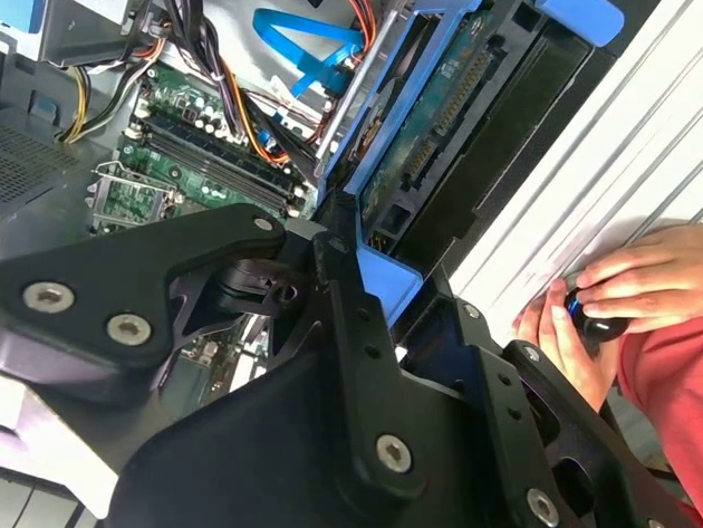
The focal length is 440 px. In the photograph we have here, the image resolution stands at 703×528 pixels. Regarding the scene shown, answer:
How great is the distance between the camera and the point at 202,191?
0.403m

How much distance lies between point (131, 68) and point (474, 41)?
33.0 cm

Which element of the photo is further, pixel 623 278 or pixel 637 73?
pixel 623 278

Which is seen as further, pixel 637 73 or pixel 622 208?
pixel 622 208

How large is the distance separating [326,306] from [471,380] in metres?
0.036

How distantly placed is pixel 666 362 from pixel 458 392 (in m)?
0.713

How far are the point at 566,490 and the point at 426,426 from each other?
0.136 ft

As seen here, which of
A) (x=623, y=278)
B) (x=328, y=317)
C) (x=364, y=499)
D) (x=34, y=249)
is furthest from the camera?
(x=623, y=278)

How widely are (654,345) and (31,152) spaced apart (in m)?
0.812

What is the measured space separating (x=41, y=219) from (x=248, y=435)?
34.2 cm

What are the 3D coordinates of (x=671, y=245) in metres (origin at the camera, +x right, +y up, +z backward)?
(0.302, 0.018, -0.414)

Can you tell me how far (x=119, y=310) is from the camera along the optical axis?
0.229 ft

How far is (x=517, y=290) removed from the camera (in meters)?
0.487

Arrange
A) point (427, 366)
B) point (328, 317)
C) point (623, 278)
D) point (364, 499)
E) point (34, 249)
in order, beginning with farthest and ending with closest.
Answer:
point (623, 278), point (34, 249), point (427, 366), point (328, 317), point (364, 499)

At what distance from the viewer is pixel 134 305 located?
7.2 centimetres

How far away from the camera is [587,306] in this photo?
0.438 m

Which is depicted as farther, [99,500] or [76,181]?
[76,181]

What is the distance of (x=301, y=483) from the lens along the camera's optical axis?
6.3 cm

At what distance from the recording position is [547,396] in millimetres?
110

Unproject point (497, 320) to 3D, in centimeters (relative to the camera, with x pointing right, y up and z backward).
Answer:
(16.7, -6.5, -50.7)

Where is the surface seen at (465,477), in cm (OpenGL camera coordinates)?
(2.0, -3.7, -7.6)

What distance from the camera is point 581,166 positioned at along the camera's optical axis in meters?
0.416

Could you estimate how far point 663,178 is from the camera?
1.386ft
